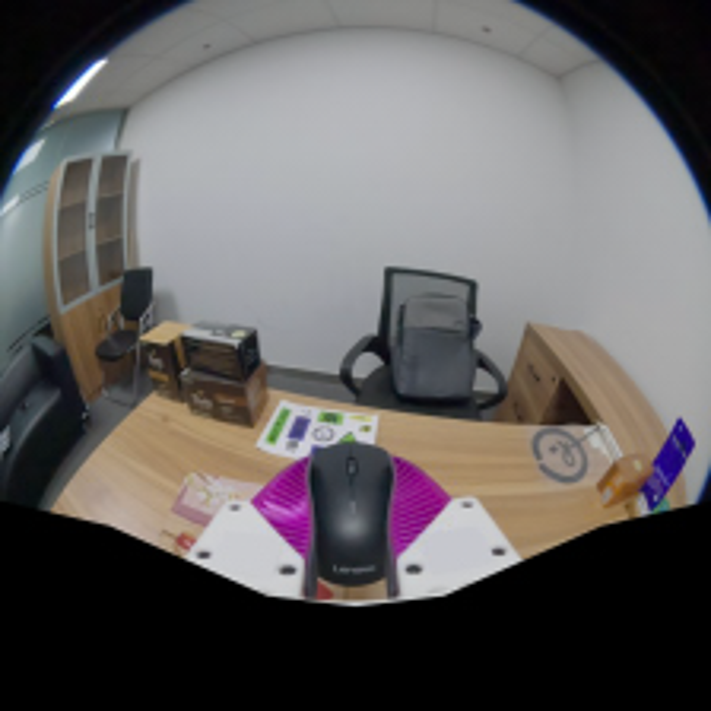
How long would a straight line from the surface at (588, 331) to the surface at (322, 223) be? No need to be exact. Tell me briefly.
roughly 72 inches

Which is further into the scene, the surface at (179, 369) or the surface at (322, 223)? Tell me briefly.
The surface at (322, 223), by depth.

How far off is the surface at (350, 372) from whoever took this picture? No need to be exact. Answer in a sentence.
The camera is 39 inches from the surface at (350, 372).

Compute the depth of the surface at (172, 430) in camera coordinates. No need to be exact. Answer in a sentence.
I'd estimate 17 inches.

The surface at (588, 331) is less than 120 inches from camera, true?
Yes

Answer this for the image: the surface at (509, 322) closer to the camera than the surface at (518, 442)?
No

